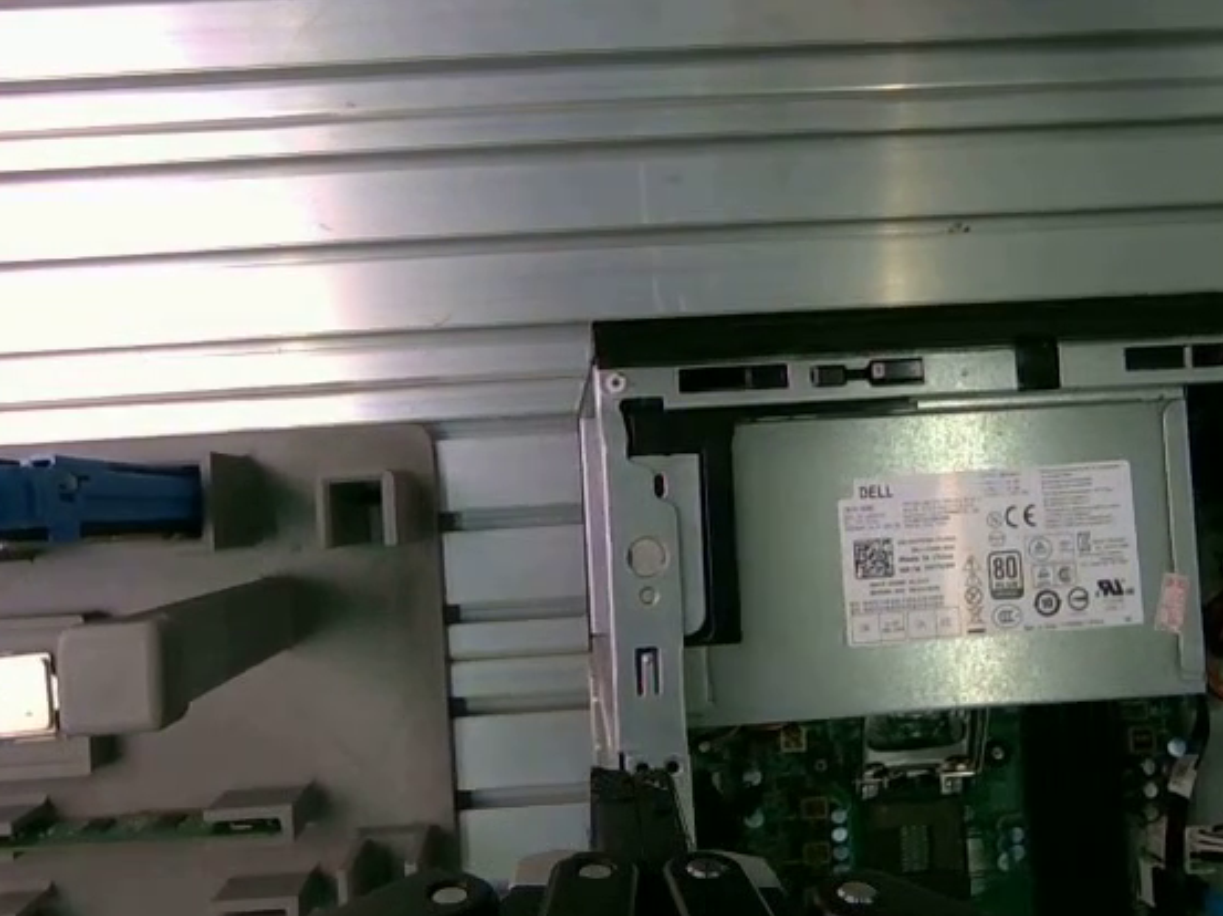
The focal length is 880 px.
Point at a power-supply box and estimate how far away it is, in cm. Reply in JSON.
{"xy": [938, 565], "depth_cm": 22.2}
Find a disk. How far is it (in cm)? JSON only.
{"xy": [85, 501], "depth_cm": 25.7}
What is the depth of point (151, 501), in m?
0.300
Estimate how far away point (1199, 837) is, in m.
0.340
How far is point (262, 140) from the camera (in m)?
0.382
